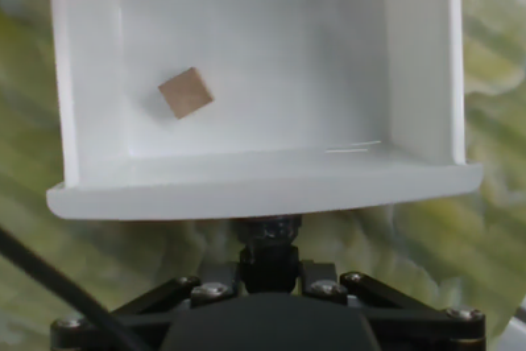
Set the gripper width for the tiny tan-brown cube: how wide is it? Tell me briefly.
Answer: roughly 2.1 centimetres
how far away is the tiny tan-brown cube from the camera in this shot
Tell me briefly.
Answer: Roughly 30.8 centimetres.
